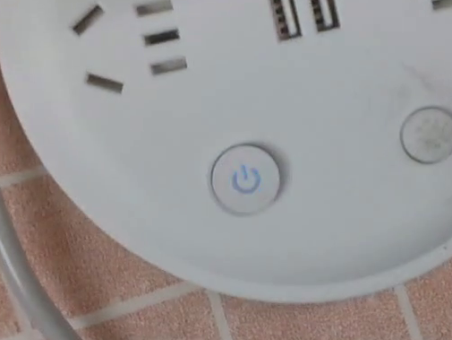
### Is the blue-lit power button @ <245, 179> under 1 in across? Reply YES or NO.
YES

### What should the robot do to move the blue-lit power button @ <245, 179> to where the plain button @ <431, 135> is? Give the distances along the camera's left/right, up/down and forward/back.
right 1.6 in / up 0.4 in / forward 0.1 in

